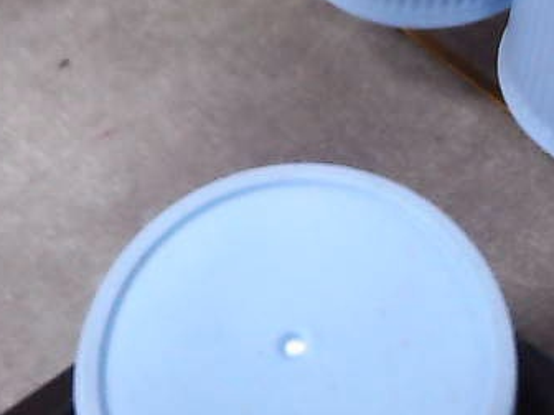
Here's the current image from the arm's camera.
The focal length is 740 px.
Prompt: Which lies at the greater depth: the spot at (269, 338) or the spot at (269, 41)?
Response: the spot at (269, 41)

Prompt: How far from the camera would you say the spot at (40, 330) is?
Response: 23.7 centimetres

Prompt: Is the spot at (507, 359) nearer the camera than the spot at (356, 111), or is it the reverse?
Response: the spot at (507, 359)

